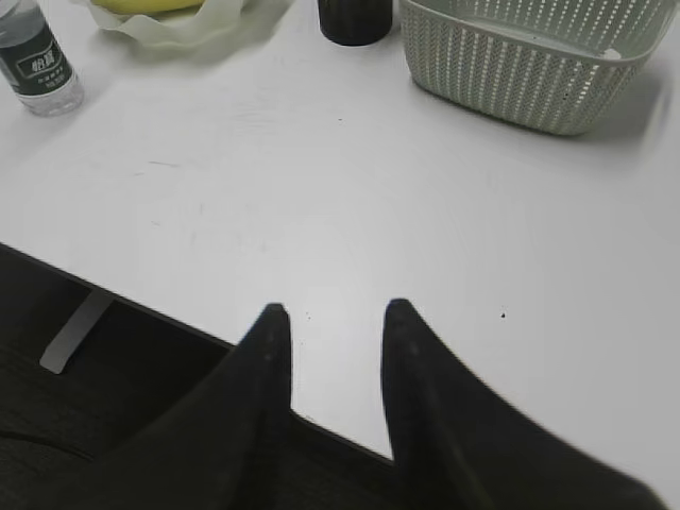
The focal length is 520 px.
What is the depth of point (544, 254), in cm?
37.9
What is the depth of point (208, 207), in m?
0.42
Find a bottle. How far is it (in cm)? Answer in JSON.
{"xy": [38, 57], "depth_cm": 45.1}
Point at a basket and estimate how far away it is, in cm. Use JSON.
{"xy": [532, 53], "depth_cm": 37.9}
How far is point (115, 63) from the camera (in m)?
0.53
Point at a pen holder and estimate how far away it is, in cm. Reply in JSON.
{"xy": [354, 19], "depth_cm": 50.5}
